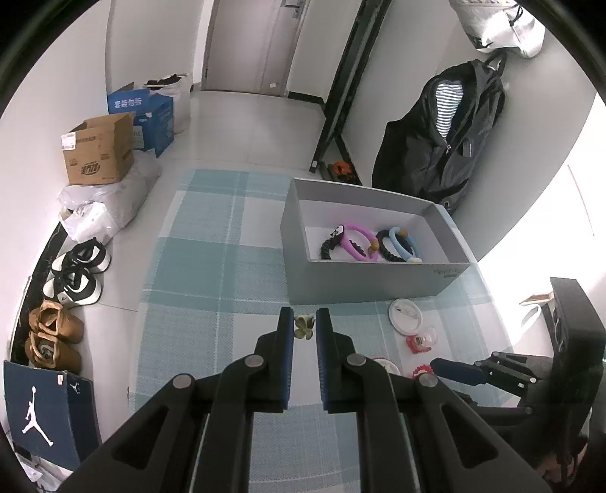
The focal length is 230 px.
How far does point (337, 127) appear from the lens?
4.403 ft

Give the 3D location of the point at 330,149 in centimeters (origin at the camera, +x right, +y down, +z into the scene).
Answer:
(17.1, -66.1, 130.9)

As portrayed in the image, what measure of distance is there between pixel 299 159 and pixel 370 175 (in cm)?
39.4

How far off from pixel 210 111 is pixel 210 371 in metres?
1.812

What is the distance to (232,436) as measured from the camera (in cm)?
4.4

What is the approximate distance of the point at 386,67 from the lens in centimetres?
78.0

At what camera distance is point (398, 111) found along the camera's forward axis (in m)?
0.767

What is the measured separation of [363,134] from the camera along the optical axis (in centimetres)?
107.8

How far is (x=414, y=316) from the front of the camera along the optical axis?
215mm

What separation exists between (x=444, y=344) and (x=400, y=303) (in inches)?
2.75

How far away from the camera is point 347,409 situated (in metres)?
0.064

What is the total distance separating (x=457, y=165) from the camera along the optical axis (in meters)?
0.378

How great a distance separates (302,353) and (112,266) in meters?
0.721

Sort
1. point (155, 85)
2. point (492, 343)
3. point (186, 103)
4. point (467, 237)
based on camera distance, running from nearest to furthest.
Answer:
point (492, 343)
point (467, 237)
point (155, 85)
point (186, 103)

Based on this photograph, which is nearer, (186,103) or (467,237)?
(467,237)

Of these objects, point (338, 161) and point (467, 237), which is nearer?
point (467, 237)

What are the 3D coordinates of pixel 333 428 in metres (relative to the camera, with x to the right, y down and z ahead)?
(0.023, 0.125, 0.138)

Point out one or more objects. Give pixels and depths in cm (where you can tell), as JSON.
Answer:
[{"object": "purple ring", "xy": [358, 243]}, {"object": "small olive flower-shaped trinket", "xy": [304, 326], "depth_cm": 12.3}, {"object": "blue ring", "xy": [403, 245]}, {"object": "grey box", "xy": [364, 279], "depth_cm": 17.8}, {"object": "black backpack", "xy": [447, 144], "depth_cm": 36.1}]
